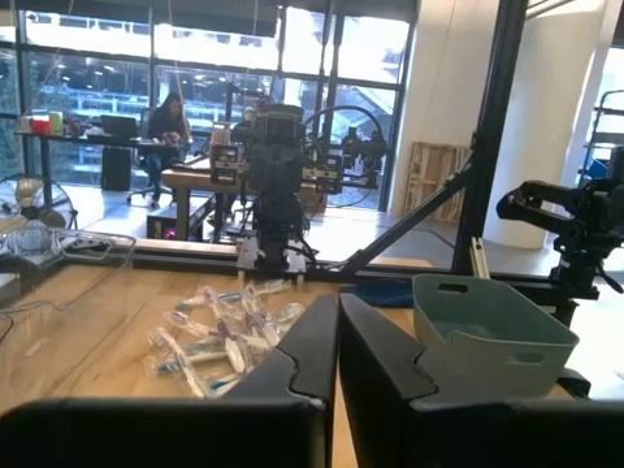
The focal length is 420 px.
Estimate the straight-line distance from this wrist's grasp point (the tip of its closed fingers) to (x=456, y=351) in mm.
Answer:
413

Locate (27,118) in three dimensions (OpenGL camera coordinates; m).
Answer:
(-2.750, 1.114, -3.984)

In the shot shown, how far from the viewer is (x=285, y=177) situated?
59.0 cm

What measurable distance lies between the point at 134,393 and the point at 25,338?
183 millimetres

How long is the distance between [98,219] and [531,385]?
383.1 centimetres

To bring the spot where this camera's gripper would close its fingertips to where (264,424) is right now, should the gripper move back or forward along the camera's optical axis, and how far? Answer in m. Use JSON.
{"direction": "back", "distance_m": 0.076}

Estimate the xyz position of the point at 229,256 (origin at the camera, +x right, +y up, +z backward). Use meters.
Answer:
(-0.162, -0.045, -0.824)

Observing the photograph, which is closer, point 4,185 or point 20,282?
point 20,282

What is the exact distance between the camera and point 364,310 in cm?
9.4

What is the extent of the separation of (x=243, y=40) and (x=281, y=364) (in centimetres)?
484.4

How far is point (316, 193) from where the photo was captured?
0.747m

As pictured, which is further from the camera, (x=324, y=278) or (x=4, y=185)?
(x=4, y=185)

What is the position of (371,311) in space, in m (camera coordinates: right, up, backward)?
(0.013, -0.017, -0.093)

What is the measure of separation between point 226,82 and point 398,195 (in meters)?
2.275

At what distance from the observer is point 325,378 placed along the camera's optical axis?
0.062 m

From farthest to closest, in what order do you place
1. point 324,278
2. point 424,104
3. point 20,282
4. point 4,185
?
point 424,104
point 4,185
point 324,278
point 20,282

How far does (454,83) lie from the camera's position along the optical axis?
15.214 ft

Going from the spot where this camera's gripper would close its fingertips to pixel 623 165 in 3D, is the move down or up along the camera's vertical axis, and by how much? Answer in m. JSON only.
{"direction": "up", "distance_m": 0.138}

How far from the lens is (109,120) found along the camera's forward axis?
4.067 m

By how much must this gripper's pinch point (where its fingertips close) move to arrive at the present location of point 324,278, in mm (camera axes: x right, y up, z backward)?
(15, -64, -682)

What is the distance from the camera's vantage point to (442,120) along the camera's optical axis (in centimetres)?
475.4

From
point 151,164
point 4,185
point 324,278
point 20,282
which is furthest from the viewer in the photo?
point 151,164

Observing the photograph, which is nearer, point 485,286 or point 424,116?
point 485,286

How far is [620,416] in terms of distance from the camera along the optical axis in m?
0.035

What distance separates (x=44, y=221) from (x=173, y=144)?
1329 millimetres

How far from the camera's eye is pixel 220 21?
434.1 centimetres

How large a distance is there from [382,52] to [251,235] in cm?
433.8
